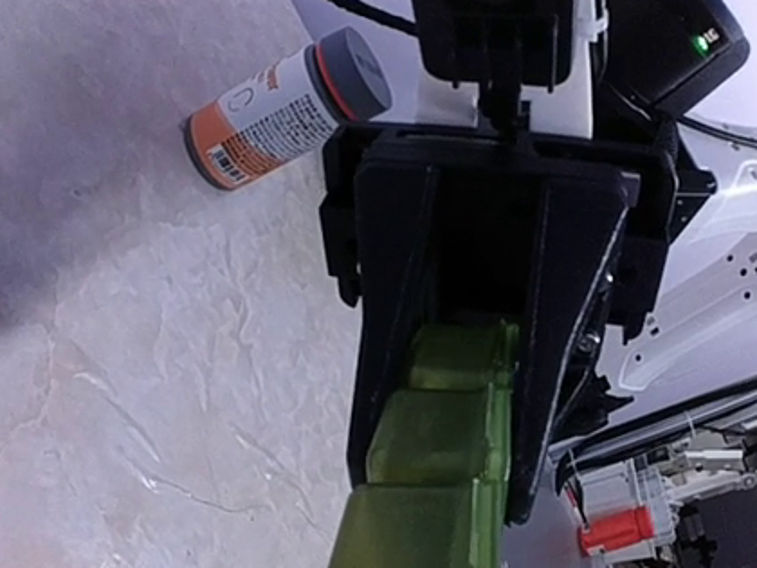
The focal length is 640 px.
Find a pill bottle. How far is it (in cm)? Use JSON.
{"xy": [276, 118], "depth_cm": 31.8}
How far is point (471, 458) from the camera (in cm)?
9.8
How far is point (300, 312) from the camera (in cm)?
39.0
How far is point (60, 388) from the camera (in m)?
0.202
